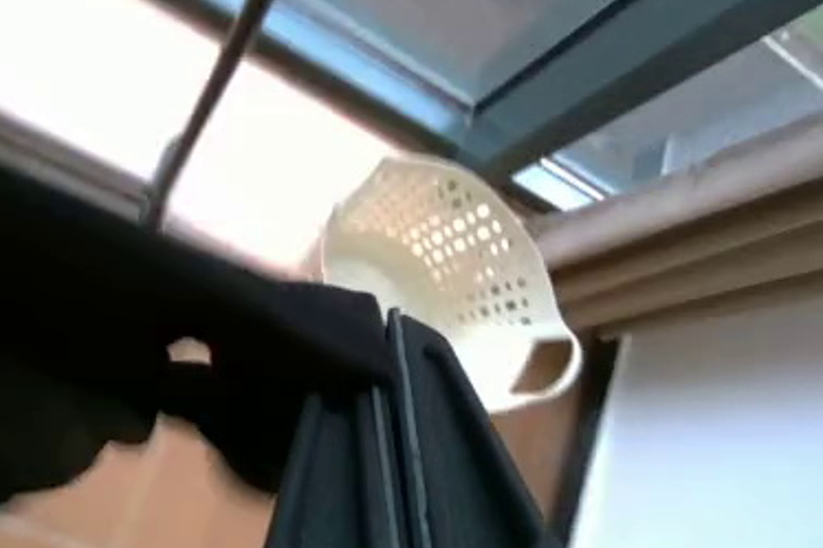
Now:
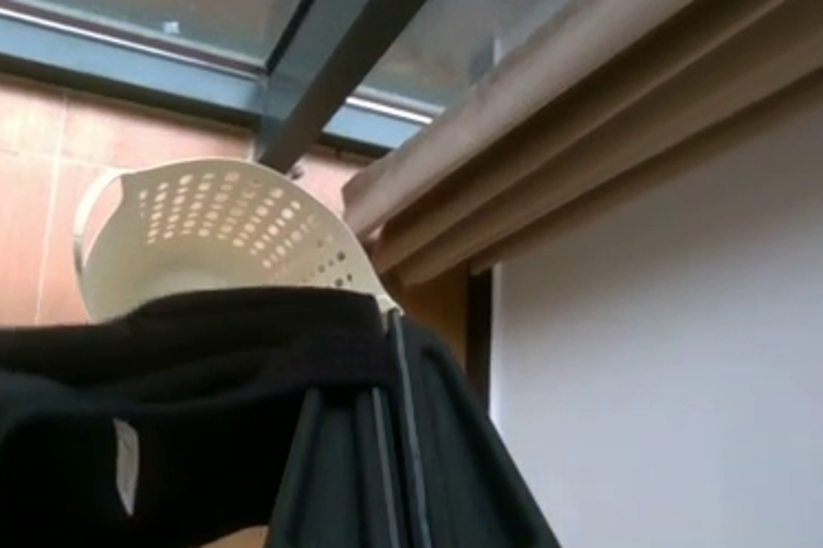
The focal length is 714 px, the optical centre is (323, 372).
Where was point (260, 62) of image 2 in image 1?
[471, 102]
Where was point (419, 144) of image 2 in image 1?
[612, 205]
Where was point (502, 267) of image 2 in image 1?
[632, 339]
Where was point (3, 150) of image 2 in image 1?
[238, 112]
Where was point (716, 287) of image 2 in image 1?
out of view
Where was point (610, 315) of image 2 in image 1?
[741, 401]
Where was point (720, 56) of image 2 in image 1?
out of view
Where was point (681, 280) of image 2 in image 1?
out of view
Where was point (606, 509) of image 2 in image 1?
out of view
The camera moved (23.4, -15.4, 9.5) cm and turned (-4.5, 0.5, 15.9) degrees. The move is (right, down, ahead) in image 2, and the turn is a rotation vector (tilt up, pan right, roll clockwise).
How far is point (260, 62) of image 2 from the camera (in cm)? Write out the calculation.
Match in image 1: (471, 102)
Lens distortion: small
Without the rotation = (471, 102) rotated by (4.5, -0.5, -15.9) degrees = (380, 6)
Parallax in x = 380 − 260 = 120 px
Pixels from centre = 380 − 323 = 57 px
Depth = (focal length × move right − pixels from centre × move ahead) ÷ parallax = (714 × 23.4 − 57 × 9.5) ÷ 120 = (16707.6 − 541.5) ÷ 120 = 16166.1 ÷ 120 = 134.7 cm
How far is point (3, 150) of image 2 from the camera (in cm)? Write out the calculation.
Match in image 1: (238, 112)
Lens distortion: small
Without the rotation = (238, 112) rotated by (4.5, -0.5, -15.9) degrees = (151, 82)
Parallax in x = 151 − 3 = 148 px
Pixels from centre = 151 − 323 = -172 px
Depth = (focal length × move right − pixels from centre × move ahead) ÷ parallax = (714 × 23.4 − (-172) × 9.5) ÷ 148 = (16707.6 − (-1634)) ÷ 148 = 18341.6 ÷ 148 = 123.9 cm
